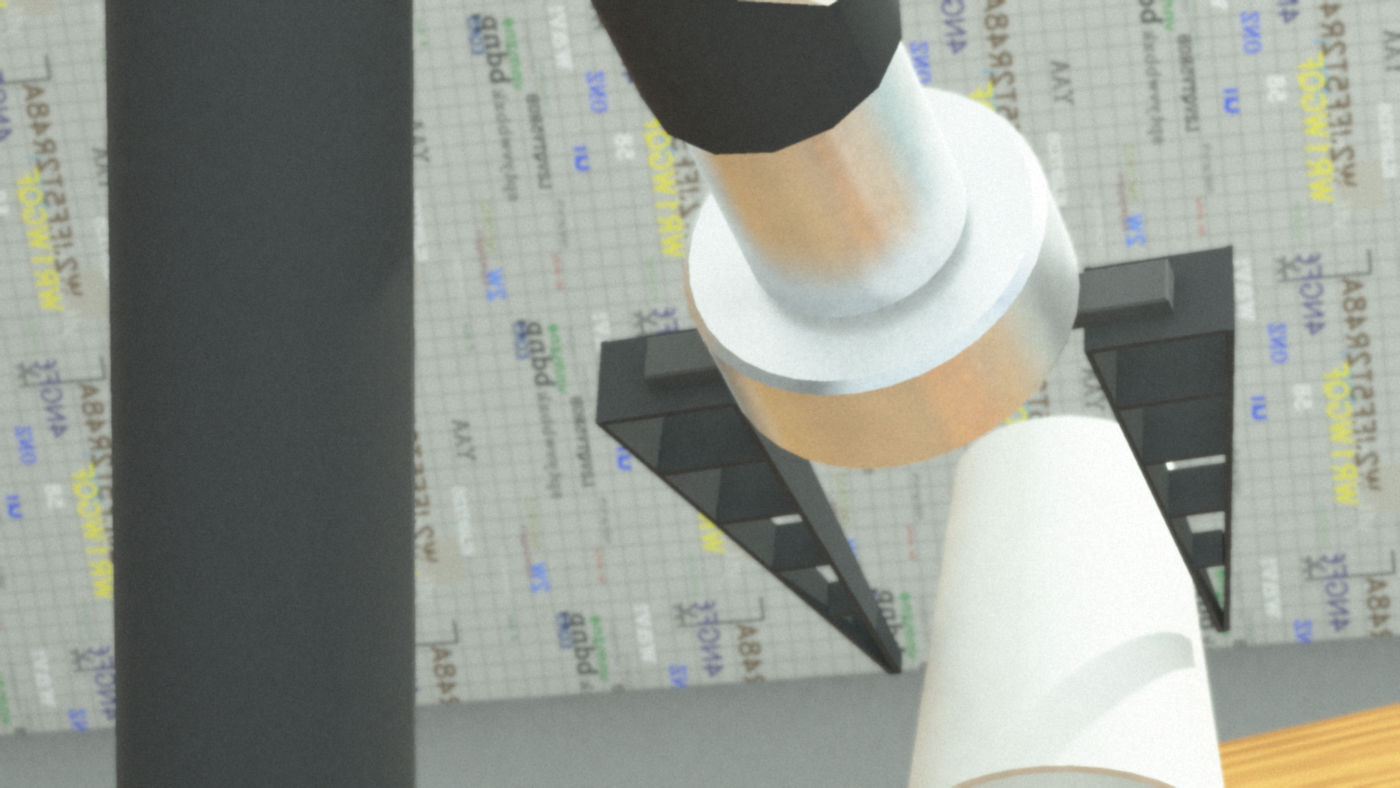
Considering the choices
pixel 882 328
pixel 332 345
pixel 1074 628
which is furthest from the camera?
pixel 1074 628

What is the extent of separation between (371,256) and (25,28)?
2.964 metres

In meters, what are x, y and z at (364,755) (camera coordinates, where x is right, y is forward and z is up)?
(-0.058, 0.775, -0.062)

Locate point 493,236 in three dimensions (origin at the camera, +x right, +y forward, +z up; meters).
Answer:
(-0.169, 3.694, 0.129)

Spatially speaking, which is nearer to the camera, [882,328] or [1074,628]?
[882,328]

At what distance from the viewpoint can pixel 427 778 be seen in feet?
12.180

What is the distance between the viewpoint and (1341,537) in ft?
12.172

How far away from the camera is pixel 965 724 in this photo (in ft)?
3.247

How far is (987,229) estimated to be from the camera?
0.891m

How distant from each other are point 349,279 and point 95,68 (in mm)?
2960

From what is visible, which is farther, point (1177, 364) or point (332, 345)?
point (1177, 364)

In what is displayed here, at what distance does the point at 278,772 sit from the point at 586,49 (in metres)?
2.880

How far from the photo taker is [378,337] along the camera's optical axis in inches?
30.16

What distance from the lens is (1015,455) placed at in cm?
103.3

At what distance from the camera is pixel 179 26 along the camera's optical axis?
74.9 cm

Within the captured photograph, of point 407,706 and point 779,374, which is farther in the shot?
point 779,374

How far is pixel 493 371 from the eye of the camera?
373.6 cm

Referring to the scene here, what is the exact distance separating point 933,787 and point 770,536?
6.6cm

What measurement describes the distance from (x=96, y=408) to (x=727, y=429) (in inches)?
113.10

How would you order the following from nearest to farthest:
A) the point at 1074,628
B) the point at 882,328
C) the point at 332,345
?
the point at 332,345, the point at 882,328, the point at 1074,628

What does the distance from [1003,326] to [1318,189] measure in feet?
9.061

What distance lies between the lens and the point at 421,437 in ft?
12.351

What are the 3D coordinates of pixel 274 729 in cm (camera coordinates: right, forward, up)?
(-7.2, 76.7, -5.7)
